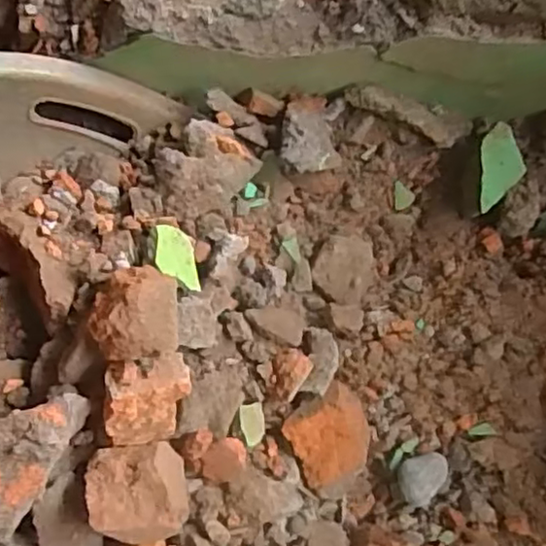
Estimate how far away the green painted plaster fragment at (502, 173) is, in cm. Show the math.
Edges: (498, 122), (497, 204)
Real size ≈ 6.2 cm
Size in pixels = √((498 - 497)² + (204 - 122)²) = 82 px
Focal length ≈ 670 px
Distance = focal length × real size / size in pixels = 670 × 6.2 / 82 = 50.7 cm
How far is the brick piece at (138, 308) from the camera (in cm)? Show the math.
Edges: (132, 267), (132, 361)
Real size ≈ 6.3 cm
Size in pixels = 361 - 267 = 94 px
Distance = focal length × real size / size in pixels = 670 × 6.3 / 94 = 44.9 cm
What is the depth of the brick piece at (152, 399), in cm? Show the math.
Edges: (146, 358), (146, 443)
Real size ≈ 5.7 cm
Size in pixels = 443 - 358 = 85 px
Distance = focal length × real size / size in pixels = 670 × 5.7 / 85 = 44.9 cm
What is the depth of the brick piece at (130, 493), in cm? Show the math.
Edges: (84, 494), (189, 495)
Real size ≈ 6.9 cm
Size in pixels = √((189 - 84)² + (495 - 494)²) = 105 px
Distance = focal length × real size / size in pixels = 670 × 6.9 / 105 = 44.0 cm
